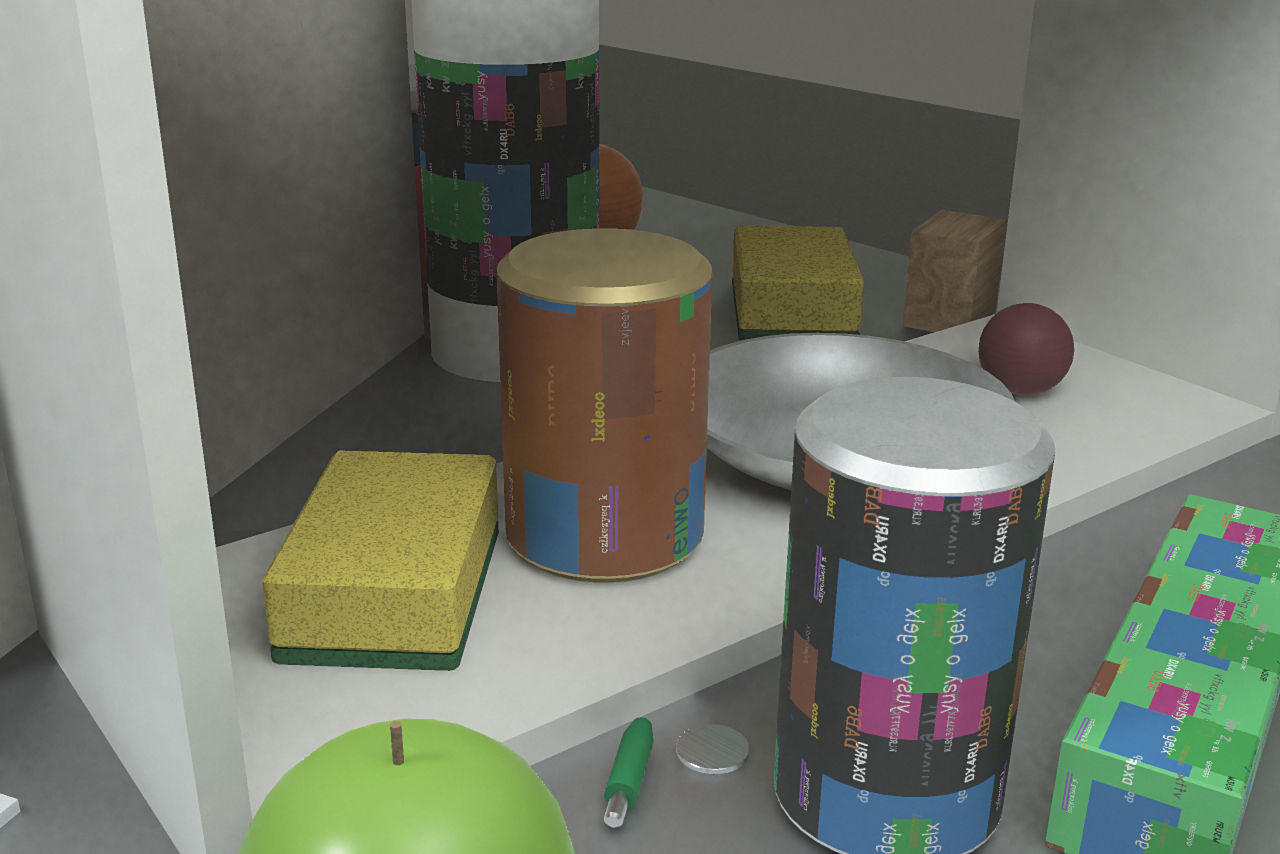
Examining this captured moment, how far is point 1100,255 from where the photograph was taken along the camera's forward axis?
692mm

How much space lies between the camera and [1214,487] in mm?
597

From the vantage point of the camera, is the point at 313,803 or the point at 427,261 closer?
the point at 313,803

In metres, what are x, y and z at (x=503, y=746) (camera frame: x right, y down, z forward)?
(-0.032, 0.076, 0.333)

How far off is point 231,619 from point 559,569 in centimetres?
11.2

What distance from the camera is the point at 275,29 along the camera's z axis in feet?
1.898

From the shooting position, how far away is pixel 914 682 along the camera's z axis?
0.355 meters

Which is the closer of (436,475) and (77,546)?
(77,546)

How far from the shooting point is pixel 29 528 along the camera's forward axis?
452mm

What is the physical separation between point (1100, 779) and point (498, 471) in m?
0.281

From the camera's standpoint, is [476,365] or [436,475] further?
[476,365]

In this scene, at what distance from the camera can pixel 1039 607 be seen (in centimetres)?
50.8

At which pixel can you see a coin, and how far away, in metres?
[712,749], 0.428 metres

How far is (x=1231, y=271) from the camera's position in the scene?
2.091ft

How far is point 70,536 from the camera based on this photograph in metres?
0.403

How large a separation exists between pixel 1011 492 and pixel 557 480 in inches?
7.24

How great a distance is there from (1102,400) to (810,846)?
332mm

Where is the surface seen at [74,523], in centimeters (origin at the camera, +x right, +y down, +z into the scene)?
(-15.9, 2.7, 39.4)

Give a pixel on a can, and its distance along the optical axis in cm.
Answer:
[907, 612], 34.7 cm
